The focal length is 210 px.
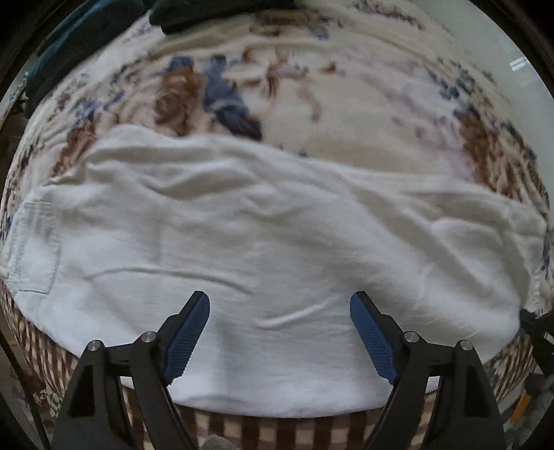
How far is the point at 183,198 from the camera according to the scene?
0.471 ft

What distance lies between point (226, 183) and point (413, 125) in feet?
0.54

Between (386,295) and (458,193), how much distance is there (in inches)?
4.30

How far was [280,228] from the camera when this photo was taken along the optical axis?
132 millimetres

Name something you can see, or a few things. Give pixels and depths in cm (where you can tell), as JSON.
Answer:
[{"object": "white pants", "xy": [277, 221], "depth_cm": 13.4}, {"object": "patterned blanket", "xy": [364, 114], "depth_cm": 14.4}, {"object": "patch pocket", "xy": [35, 245]}, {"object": "dark garment", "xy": [194, 15]}]

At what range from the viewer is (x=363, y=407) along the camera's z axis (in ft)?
0.33

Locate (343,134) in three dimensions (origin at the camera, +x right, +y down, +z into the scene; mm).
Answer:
(48, -74, 142)

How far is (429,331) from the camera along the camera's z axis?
0.355ft

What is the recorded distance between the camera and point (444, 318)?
10.8cm

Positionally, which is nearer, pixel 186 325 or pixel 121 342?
pixel 186 325

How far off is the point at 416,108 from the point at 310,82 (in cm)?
10.3

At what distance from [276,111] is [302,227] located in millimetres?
97

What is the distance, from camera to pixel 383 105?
145mm

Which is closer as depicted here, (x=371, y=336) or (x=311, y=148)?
(x=371, y=336)

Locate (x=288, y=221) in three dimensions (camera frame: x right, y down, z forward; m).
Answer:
(0.006, -0.008, 0.133)

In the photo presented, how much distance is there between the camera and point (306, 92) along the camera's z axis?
0.493 ft

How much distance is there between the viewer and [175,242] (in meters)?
0.14

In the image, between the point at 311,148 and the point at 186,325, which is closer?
the point at 186,325
